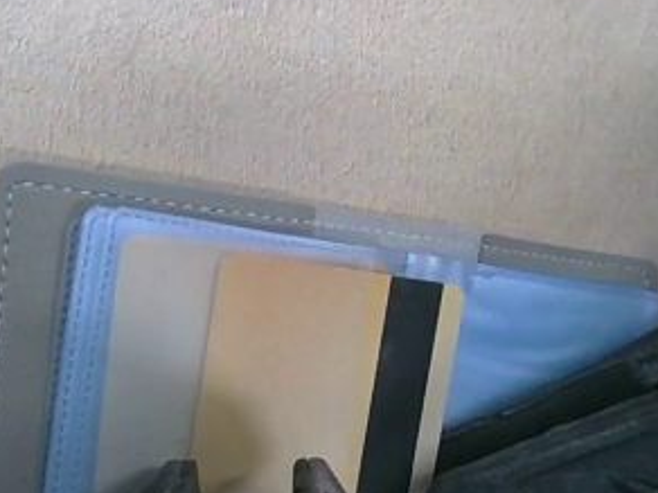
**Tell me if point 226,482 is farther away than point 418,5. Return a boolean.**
False

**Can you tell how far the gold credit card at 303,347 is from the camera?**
Estimated at 0.160 m.

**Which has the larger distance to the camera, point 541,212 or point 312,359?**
Point 541,212, it's more distant.

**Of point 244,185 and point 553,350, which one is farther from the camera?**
Point 553,350 is the more distant one.

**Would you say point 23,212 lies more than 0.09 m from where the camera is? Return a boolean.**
True

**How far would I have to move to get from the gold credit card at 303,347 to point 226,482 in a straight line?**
Roughly 0.028 m.

